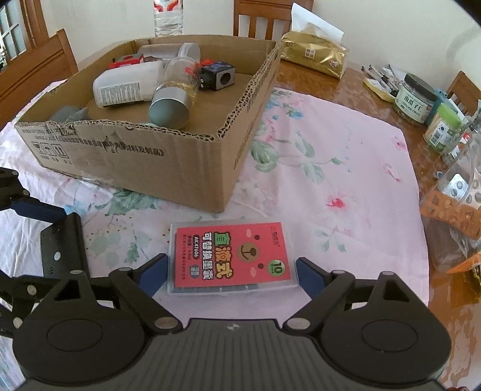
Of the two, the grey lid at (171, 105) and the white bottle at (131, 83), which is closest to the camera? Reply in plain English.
From the camera's viewpoint, the closer of the grey lid at (171, 105) and the white bottle at (131, 83) is the grey lid.
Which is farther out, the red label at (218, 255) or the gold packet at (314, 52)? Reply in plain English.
As for the red label at (218, 255) and the gold packet at (314, 52), the farther away is the gold packet.
